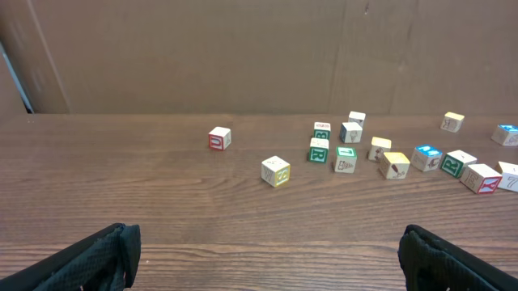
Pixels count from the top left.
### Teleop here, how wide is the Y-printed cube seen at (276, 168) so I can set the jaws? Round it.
Just about 5 centimetres.

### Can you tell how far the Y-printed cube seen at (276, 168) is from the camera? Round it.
Roughly 38 centimetres.

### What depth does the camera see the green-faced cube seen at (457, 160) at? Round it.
Depth: 40 centimetres.

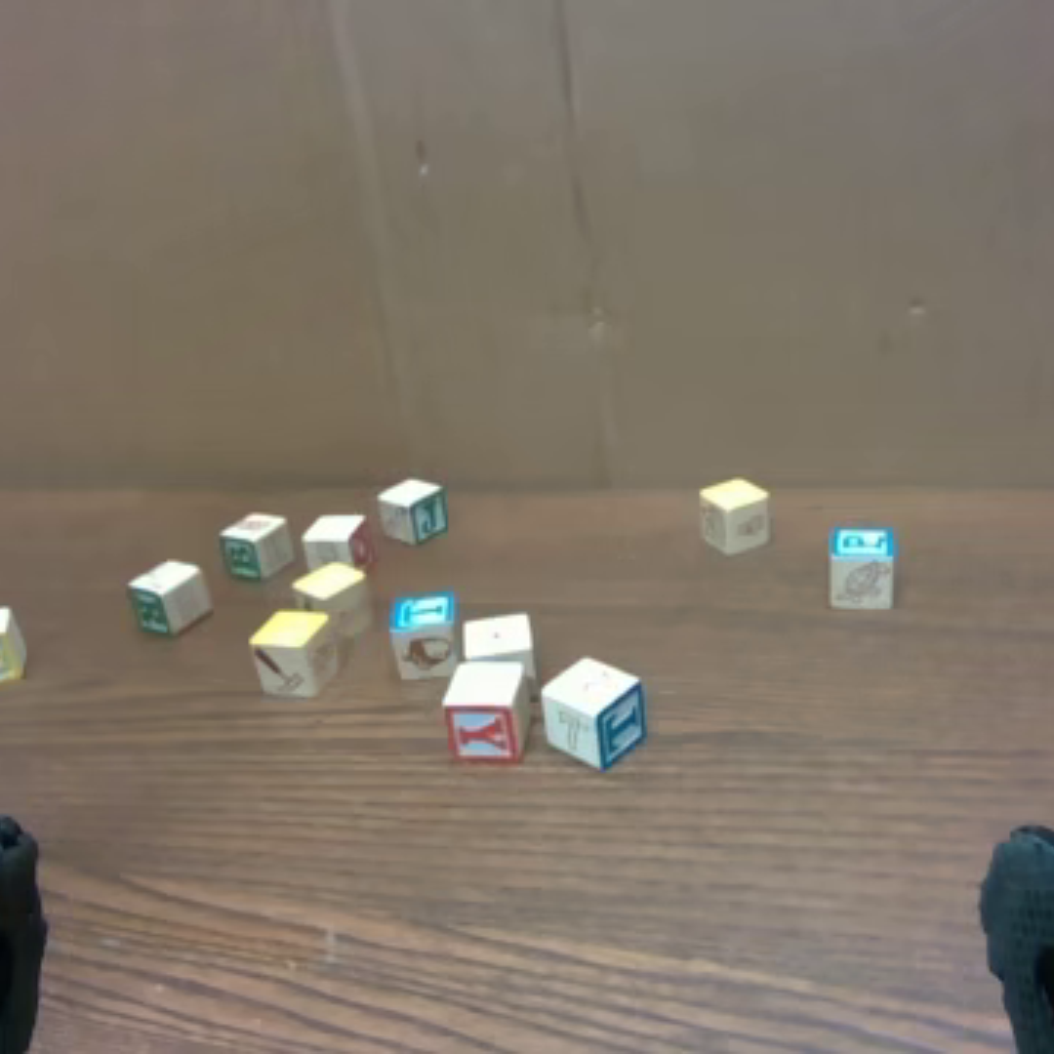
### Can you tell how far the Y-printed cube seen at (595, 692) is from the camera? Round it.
Roughly 39 centimetres.

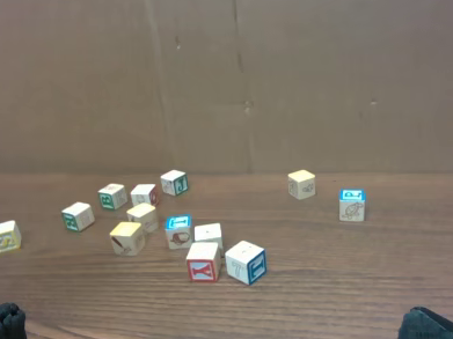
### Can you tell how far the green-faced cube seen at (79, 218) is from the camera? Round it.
Roughly 54 centimetres.

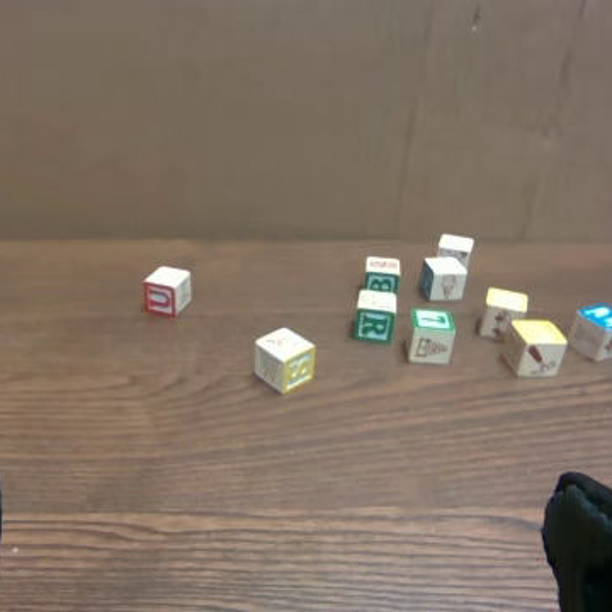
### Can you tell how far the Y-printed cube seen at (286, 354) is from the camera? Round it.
Roughly 38 centimetres.

